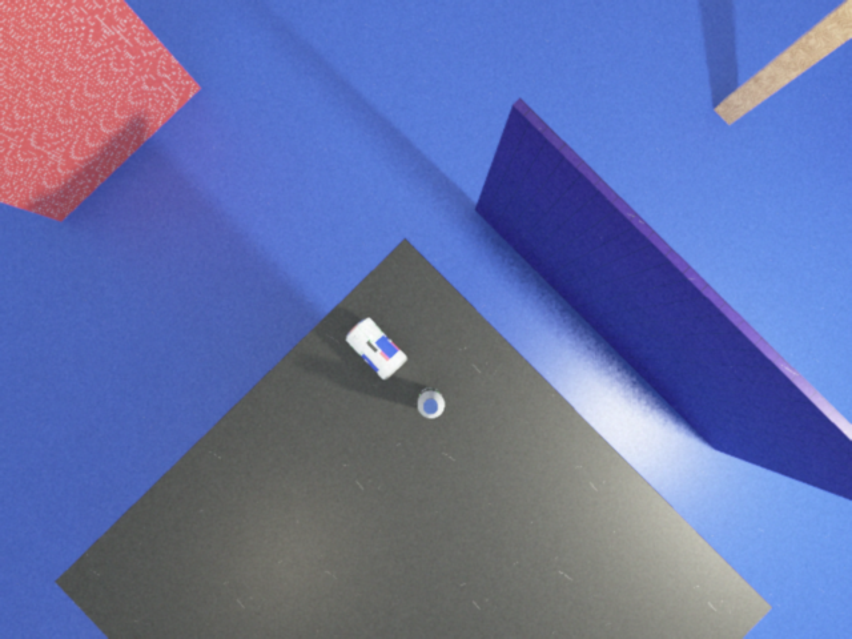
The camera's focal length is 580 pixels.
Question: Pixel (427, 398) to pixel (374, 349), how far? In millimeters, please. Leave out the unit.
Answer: 155

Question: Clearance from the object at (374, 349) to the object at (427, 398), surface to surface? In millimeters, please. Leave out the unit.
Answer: 71

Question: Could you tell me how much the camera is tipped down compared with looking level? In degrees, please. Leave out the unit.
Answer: 88

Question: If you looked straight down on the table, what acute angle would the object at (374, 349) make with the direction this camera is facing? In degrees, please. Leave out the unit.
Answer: 43

